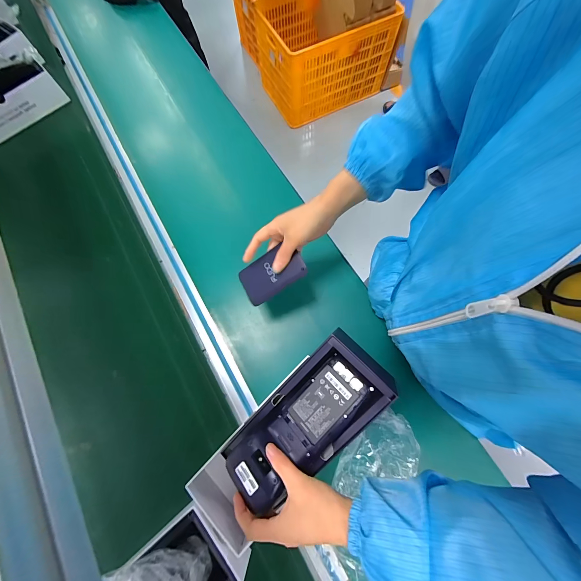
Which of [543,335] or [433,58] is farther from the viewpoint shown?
[433,58]

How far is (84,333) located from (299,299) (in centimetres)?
43.0

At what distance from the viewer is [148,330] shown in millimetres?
534

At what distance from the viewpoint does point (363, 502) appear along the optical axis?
0.900 feet

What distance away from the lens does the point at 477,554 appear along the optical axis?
0.732ft

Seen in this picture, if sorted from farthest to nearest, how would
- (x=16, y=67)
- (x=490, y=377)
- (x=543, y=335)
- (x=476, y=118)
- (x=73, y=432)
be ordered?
(x=16, y=67), (x=73, y=432), (x=476, y=118), (x=490, y=377), (x=543, y=335)

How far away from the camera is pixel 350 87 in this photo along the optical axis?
1.54 meters

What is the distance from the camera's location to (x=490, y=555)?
0.720 feet

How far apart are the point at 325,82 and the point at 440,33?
4.878 ft

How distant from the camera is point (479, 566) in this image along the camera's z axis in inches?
8.61

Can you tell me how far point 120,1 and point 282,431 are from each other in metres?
1.27

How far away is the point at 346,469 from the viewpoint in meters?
0.43

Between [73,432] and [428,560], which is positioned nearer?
[428,560]

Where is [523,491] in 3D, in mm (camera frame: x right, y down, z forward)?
(222, 191, 250)

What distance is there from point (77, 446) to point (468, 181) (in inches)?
27.34

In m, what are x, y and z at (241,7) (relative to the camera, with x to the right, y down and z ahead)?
(-0.285, -1.631, 1.515)

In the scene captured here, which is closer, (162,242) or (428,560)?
(428,560)

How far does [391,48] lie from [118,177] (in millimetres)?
1685

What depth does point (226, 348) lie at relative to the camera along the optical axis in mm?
520

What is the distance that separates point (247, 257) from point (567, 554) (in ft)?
1.47

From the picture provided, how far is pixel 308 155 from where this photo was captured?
5.253 feet

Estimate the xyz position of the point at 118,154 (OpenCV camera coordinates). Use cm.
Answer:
(-42.5, -33.7, 64.9)

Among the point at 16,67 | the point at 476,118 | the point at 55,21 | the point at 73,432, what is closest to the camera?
the point at 476,118
